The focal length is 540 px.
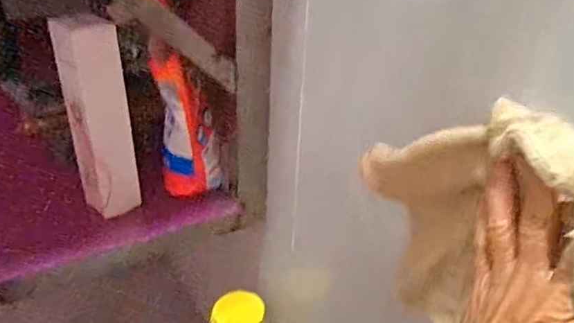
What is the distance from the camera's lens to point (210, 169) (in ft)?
1.988

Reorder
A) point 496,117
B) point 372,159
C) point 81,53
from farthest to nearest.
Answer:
point 81,53, point 372,159, point 496,117

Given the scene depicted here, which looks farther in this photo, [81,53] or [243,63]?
[243,63]

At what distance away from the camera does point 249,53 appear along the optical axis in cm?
53.8

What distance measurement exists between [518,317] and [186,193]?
0.402 metres

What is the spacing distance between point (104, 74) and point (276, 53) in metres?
0.158

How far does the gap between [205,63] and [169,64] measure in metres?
0.033

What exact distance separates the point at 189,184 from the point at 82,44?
180 mm

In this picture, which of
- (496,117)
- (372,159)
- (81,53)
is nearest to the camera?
(496,117)

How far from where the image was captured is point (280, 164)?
0.586 metres

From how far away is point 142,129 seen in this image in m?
0.564

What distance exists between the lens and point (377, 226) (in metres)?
0.458

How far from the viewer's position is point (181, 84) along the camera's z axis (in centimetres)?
54.2

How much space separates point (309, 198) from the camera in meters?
0.557

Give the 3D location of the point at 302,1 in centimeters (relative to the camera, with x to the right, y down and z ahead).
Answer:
(1.5, -13.7, 47.7)

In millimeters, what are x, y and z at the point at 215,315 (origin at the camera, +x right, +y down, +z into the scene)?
(-85, 185, 658)

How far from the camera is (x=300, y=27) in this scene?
1.595 feet

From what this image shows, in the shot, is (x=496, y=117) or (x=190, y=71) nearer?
(x=496, y=117)

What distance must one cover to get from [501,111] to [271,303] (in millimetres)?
483

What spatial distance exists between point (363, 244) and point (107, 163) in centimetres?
26.5

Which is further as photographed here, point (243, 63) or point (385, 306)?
point (243, 63)

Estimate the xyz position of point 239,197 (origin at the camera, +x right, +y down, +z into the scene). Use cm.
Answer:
(-5.3, 4.1, 62.1)

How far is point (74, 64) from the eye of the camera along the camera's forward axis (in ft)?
1.588
